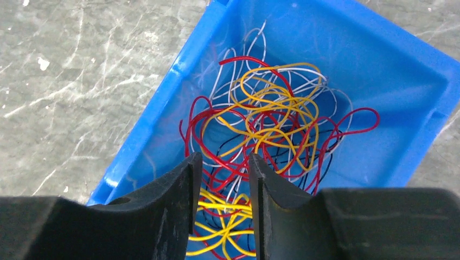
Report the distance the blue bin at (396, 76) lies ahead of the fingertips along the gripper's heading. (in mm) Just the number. 46
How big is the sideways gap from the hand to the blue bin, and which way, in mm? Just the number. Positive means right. 114
